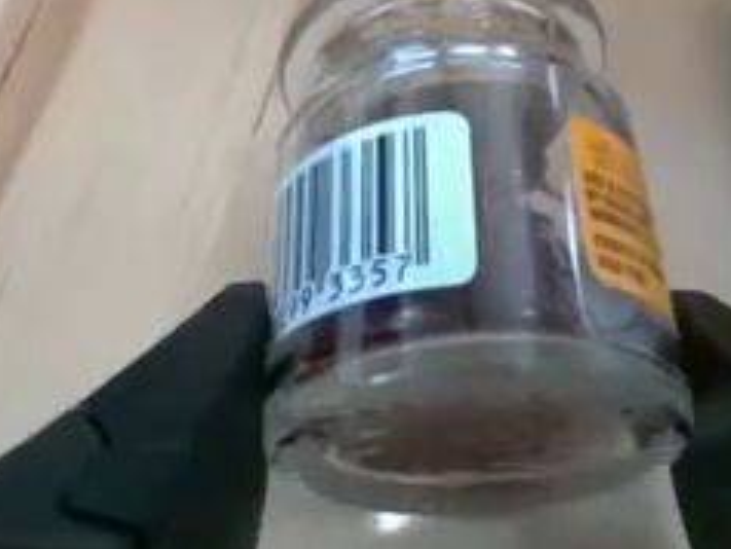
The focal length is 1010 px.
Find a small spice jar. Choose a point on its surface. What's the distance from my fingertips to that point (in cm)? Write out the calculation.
Where the fingertips would meet: pixel (472, 331), depth ≈ 10.9 cm
Small spice jar: pixel (479, 390), depth ≈ 7.7 cm
Ahead = object depth − fingertip depth = 7.7 − 10.9 = -3.2 cm
Right of the fingertips ≈ -0.3 cm
Down from the fingertips ≈ -0.1 cm
Total distance = √(ahead² + right² + down²) = √((-3.2)² + (-0.3)² + (-0.1)²) = 3.2 cm
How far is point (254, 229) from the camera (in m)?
0.14
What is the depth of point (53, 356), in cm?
12.6
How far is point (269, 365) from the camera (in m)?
0.09
